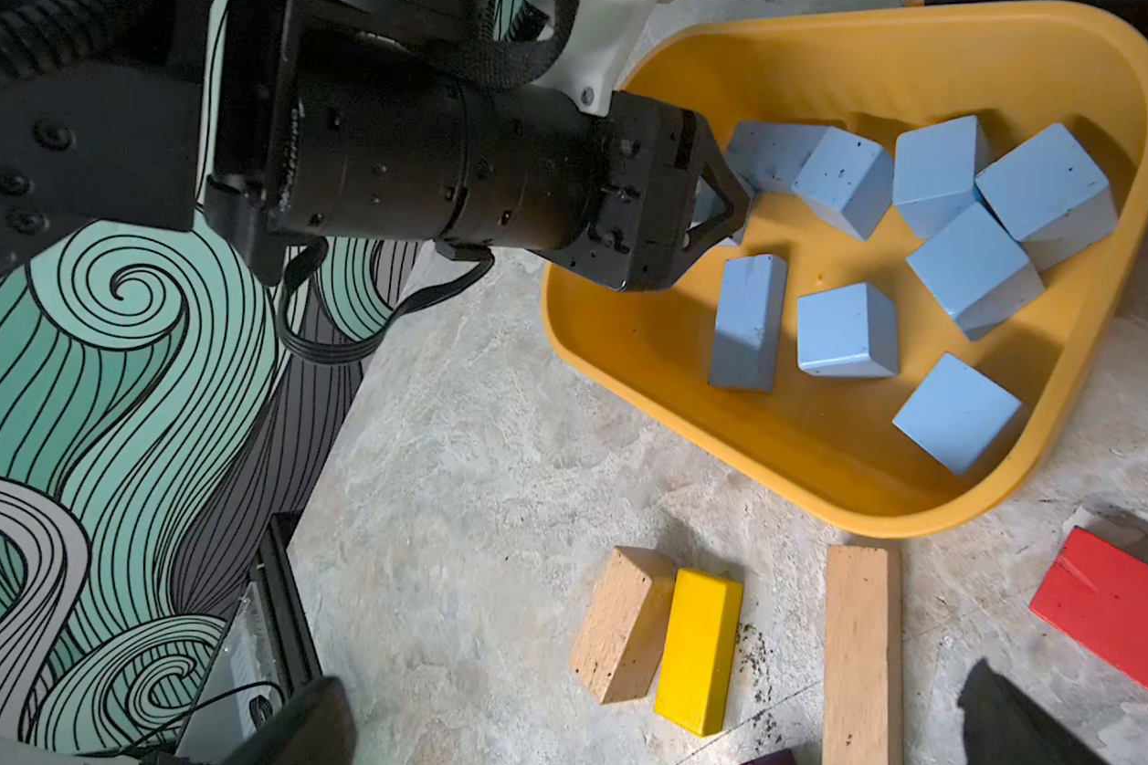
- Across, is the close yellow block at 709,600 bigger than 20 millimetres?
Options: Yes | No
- Yes
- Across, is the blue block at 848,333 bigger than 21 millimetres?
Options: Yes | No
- Yes
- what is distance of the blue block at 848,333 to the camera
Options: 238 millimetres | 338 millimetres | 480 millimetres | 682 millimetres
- 238 millimetres
